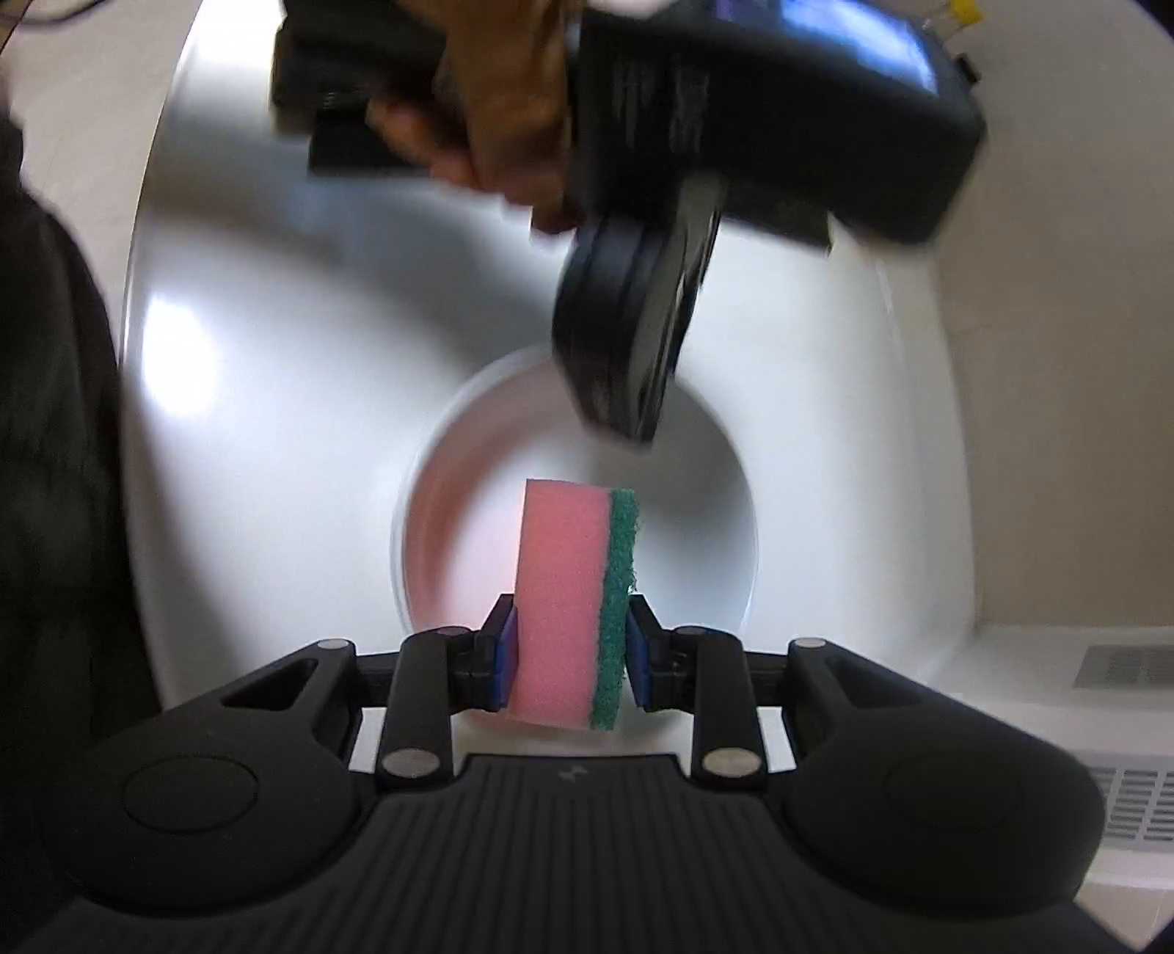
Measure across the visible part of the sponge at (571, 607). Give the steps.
Actual size: about 6.3 cm
Edge pixels: (559, 727), (585, 485)
Apparent size = sqrt((585 - 559)^2 + (727 - 485)^2) = 243 px
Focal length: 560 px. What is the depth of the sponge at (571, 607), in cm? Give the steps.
Depth = focal length * actual size / apparent size = 560 * 6.3 / 243 = 14.5 cm
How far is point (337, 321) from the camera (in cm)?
22.0
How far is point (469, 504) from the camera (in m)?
0.24
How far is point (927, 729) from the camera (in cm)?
5.6
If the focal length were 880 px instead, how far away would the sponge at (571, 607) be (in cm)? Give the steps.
Depth = focal length * actual size / apparent size = 880 * 6.3 / 243 = 22.8 cm
